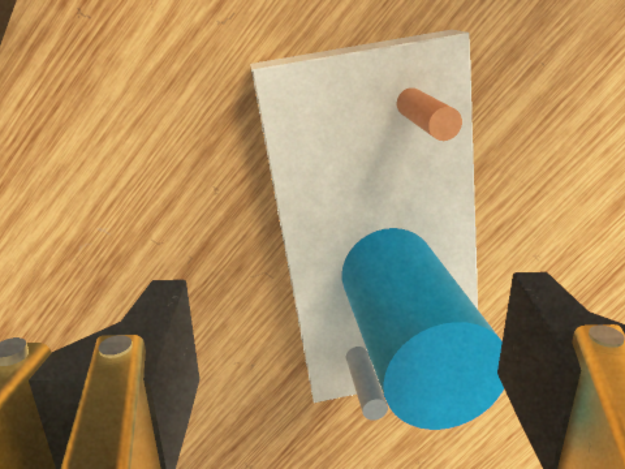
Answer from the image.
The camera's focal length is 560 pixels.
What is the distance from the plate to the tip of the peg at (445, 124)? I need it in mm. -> 32 mm
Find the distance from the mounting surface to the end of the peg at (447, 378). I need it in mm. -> 60 mm
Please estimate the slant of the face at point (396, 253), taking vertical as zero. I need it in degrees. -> 0 degrees
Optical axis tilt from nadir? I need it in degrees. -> 24 degrees
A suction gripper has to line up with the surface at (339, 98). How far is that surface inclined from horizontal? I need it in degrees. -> 0 degrees
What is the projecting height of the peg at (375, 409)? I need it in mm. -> 30 mm
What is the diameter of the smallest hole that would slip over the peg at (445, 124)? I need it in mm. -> 9 mm
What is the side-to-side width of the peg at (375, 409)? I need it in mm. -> 8 mm
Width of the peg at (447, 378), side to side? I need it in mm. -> 33 mm
